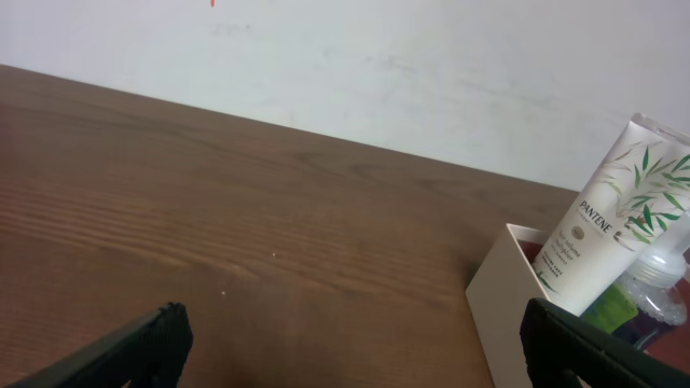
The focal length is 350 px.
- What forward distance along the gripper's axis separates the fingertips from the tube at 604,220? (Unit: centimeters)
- Roughly 13.6 cm.
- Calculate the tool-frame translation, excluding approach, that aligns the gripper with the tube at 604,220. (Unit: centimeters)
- Right by 17.6 cm, then down by 4.8 cm.
